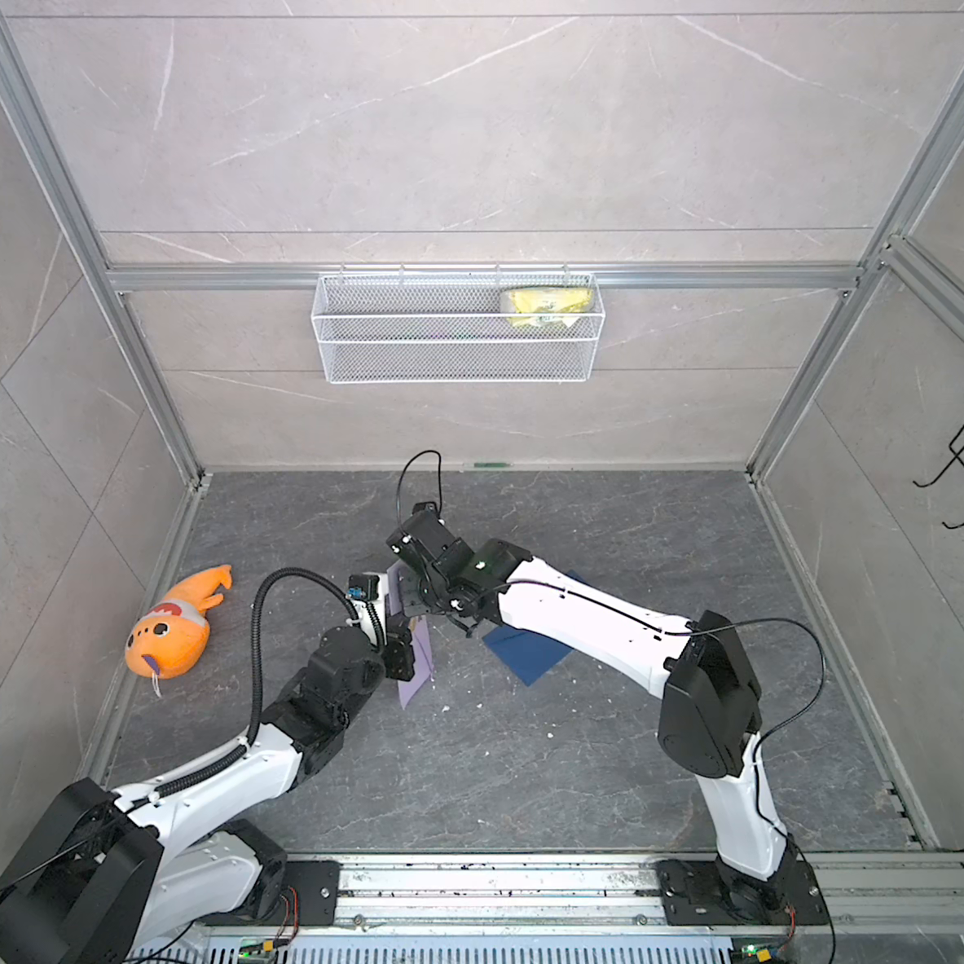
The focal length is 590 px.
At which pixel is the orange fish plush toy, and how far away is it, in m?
(167, 640), 0.884 m
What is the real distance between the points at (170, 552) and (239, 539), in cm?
15.9
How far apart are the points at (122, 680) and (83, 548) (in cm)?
24.3
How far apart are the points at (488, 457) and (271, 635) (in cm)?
55.8
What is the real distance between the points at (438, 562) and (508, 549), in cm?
8.0
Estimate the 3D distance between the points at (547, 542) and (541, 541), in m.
0.011
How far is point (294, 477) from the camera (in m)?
1.218
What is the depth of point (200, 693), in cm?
92.8
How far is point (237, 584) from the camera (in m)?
1.060
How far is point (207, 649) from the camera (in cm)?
94.5
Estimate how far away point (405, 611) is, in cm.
77.4
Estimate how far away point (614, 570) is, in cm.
107.8
